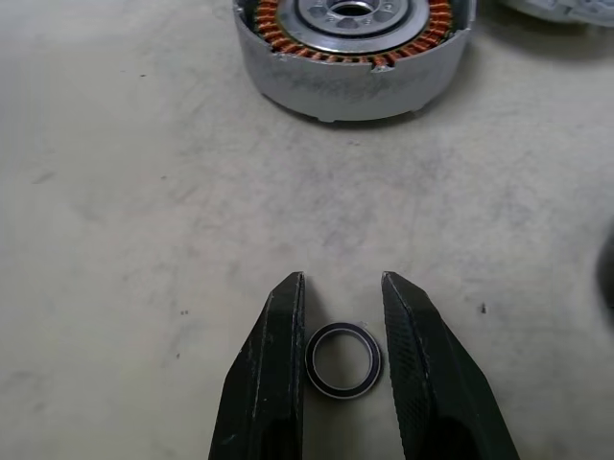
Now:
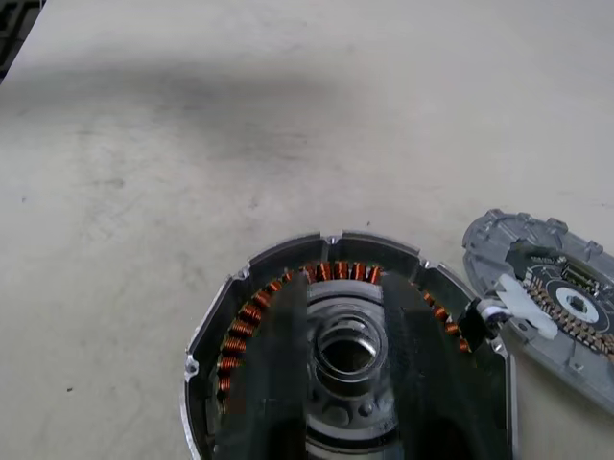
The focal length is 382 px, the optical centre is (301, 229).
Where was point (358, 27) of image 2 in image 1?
out of view
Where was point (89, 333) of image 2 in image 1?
[153, 52]
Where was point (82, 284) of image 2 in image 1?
[136, 29]
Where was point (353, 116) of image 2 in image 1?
out of view
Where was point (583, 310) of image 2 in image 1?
out of view
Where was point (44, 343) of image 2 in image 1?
[122, 59]
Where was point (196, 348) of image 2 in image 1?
[244, 0]
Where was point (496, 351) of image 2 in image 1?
on the gripper
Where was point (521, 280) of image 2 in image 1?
out of view
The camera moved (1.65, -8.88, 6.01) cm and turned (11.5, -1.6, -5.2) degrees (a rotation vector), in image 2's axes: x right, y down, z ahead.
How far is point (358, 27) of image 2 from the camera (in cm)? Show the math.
Match in image 1: out of view, so can't triangulate
Depth ≈ 34.4 cm
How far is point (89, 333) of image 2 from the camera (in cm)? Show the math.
Match in image 1: (153, 52)
Lens distortion: small
Corrected for the turn = (153, 52) rotated by (-11.5, 1.6, 5.2) degrees = (187, 128)
Disparity in y = 128 - 333 = -205 px
Pixels from centre = 128 - 229 = -101 px
Depth = (focal length * move down - pixels from centre * move ahead) / disparity = (382 * (-8.88) - (-101) * 6.01) / (-205) = (-3392.16 - (-607.01)) / (-205) = -2785.15 / (-205) = 13.6 cm
